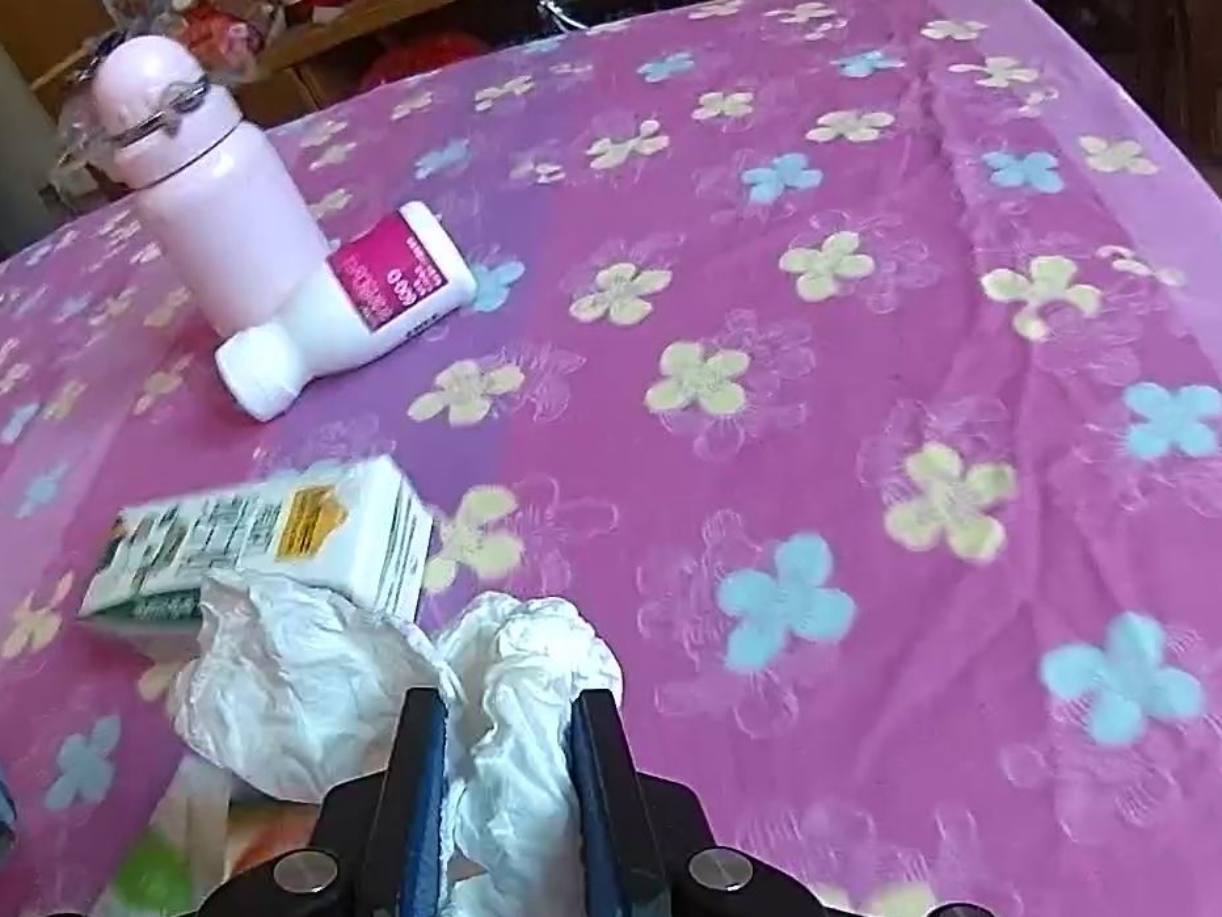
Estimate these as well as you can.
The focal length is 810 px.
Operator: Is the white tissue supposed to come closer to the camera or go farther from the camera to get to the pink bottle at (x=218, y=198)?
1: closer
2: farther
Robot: 2
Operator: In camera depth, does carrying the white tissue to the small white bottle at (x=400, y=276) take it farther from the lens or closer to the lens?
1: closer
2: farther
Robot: 2
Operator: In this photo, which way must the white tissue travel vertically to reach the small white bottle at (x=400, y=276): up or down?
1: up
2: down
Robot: 1
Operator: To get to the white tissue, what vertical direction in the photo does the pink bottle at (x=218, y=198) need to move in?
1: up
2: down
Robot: 2
